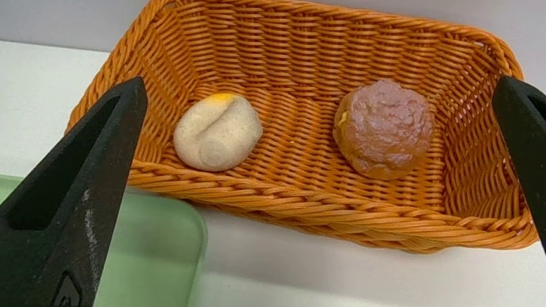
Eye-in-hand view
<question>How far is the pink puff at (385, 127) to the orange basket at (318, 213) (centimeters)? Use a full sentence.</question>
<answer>Taking depth into account, the pink puff at (385, 127) and the orange basket at (318, 213) are 9.8 cm apart.</answer>
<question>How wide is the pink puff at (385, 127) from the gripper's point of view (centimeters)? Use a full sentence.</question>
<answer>To fit around the pink puff at (385, 127), the fingers should spread 7.1 cm.</answer>
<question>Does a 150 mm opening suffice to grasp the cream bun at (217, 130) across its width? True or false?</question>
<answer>true</answer>
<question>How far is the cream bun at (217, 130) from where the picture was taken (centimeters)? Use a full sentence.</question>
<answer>The camera sees the cream bun at (217, 130) at a depth of 33.6 cm.</answer>
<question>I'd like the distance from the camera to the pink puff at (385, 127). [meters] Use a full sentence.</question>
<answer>From the viewpoint of this photo, the pink puff at (385, 127) is 0.325 m away.</answer>
